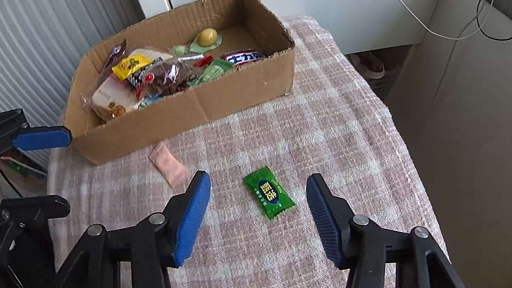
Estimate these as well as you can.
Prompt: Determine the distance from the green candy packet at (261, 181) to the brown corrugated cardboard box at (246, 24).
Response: roughly 9.4 inches

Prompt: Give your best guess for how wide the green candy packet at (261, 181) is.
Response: roughly 0.9 inches

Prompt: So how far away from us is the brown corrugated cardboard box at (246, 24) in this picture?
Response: roughly 12.3 inches

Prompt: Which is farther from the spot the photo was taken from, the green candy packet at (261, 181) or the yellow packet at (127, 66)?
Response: the yellow packet

